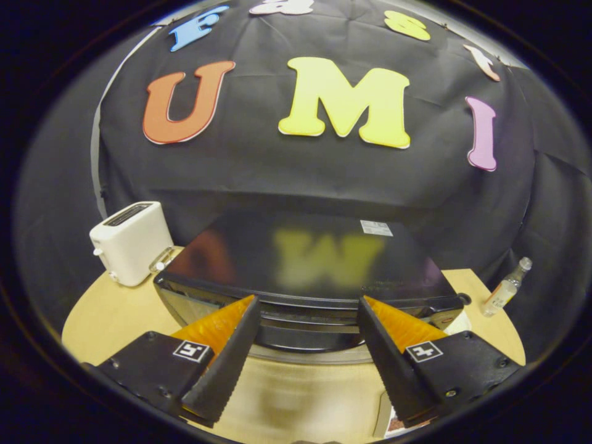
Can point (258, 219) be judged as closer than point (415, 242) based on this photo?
No

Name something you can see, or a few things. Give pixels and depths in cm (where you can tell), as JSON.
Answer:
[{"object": "toaster oven", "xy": [306, 265], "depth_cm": 20.5}, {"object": "wooden table", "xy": [102, 314]}]

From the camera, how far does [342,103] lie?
43.1 centimetres

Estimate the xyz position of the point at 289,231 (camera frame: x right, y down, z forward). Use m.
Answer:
(-0.009, 0.015, 0.281)

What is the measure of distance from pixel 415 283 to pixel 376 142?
0.44 m

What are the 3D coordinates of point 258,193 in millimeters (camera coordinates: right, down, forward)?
(-103, -88, 534)

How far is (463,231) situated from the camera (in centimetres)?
52.4

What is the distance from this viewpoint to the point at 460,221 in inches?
20.16

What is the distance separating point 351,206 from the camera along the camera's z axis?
533 mm

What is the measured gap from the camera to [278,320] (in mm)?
150

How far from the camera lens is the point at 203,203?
0.55 metres

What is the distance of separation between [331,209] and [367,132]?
26.8 centimetres

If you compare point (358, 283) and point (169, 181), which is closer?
point (358, 283)

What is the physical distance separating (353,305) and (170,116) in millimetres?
697

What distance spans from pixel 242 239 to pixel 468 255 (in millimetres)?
830

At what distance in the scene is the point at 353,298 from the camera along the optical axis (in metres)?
0.16

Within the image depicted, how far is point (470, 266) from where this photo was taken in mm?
575

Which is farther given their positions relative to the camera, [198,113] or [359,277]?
[198,113]
